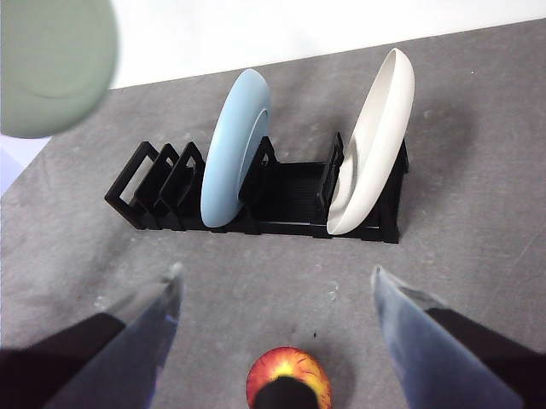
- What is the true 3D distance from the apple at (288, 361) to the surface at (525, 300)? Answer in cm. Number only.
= 22.3
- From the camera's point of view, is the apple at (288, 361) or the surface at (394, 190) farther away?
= surface at (394, 190)
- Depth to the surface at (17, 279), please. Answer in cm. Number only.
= 63.7
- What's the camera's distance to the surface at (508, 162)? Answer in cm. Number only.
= 44.9
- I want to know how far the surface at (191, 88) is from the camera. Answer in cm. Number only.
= 84.6
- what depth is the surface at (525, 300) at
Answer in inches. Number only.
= 13.9
